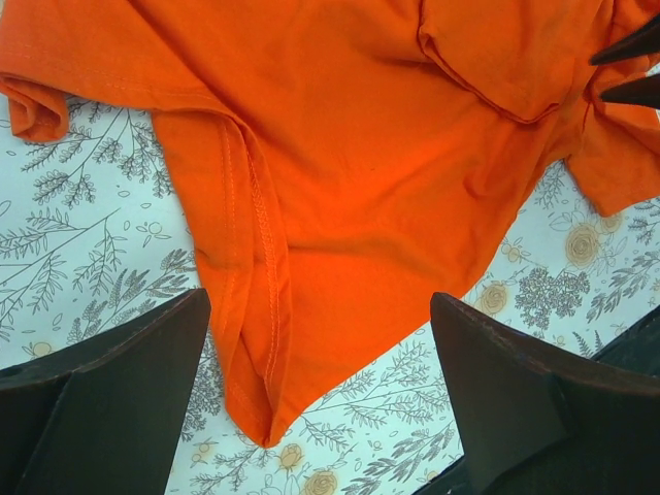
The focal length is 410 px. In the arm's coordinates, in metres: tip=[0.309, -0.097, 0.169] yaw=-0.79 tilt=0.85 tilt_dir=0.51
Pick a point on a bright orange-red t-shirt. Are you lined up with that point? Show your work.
Bright orange-red t-shirt: at (358, 146)
Going straight down, the gripper lands at: (262, 263)
Offset right in the picture ≈ 0.071 m
Offset up in the picture ≈ 0.084 m
Picture right, in the arm's axes = (cos(yaw), sin(yaw)) = (cos(-0.79), sin(-0.79)) = (0.704, -0.710)
Picture up, in the arm's axes = (-sin(yaw), cos(yaw)) = (0.710, 0.704)
Move = offset right × picture right + offset up × picture up = 0.071 × (0.704, -0.710) + 0.084 × (0.710, 0.704) = (0.110, 0.009) m
New position = tip + move = (0.309, -0.097) + (0.110, 0.009) = (0.419, -0.088) m
Length of the move = √(0.110² + 0.009²) = 0.110 m
Lined up (within 0.02 m)? 0.110 ≥ 0.02, so no
